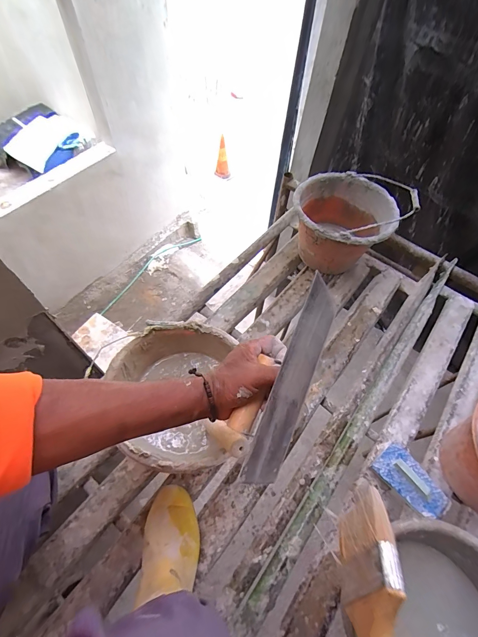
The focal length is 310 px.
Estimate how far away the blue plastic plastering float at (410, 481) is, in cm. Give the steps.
Opposite edges: (381, 452), (444, 514)
True size ≈ 19.1 cm
Apparent size = √((444 − 381)² + (514 − 452)²) = 88 px
Distance from the camera = focal length × true size ÷ apparent size = 310 × 19.1 ÷ 88 = 67.3 cm
